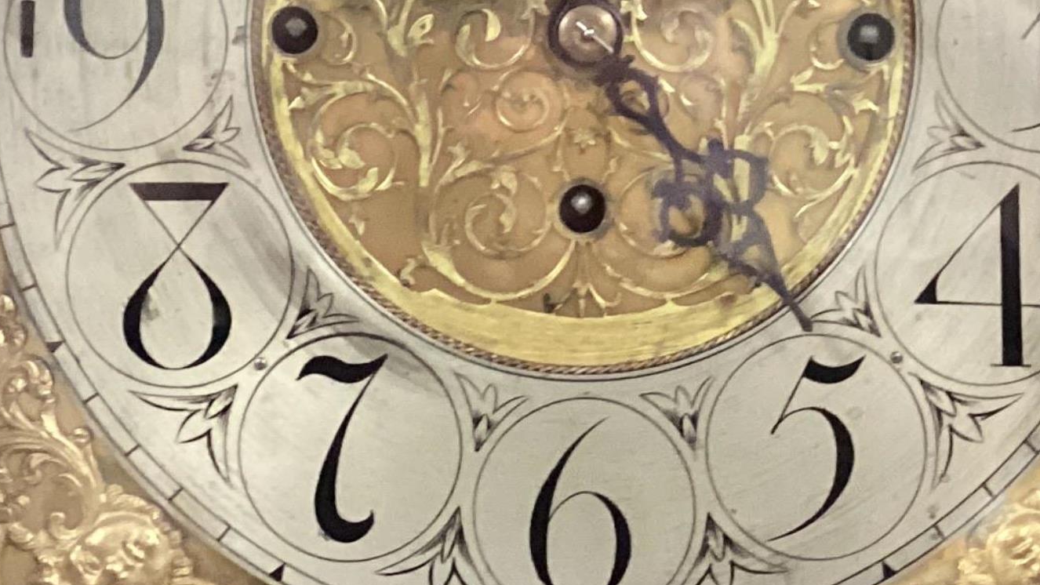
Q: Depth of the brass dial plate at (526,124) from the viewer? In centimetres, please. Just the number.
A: 85.7
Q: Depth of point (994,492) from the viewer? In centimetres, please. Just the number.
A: 84.9
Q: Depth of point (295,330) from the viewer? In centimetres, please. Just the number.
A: 85.2
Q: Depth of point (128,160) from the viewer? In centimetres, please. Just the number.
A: 85.7
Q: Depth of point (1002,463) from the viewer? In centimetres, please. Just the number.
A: 84.9
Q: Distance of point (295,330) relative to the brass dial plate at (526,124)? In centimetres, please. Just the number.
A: 8.1
